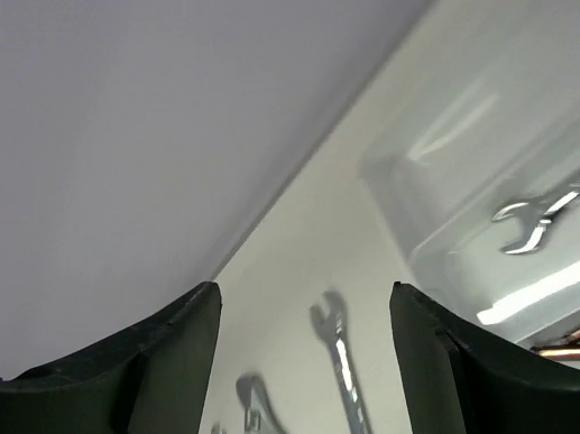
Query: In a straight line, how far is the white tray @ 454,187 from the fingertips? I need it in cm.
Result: 21.7 centimetres
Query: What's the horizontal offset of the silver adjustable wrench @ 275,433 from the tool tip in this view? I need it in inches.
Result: left: 1.2 inches
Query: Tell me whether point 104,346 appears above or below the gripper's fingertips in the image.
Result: below
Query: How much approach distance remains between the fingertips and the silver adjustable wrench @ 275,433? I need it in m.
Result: 0.066 metres
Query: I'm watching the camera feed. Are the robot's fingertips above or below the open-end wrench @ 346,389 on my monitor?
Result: above
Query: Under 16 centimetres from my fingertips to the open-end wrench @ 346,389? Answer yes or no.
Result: no
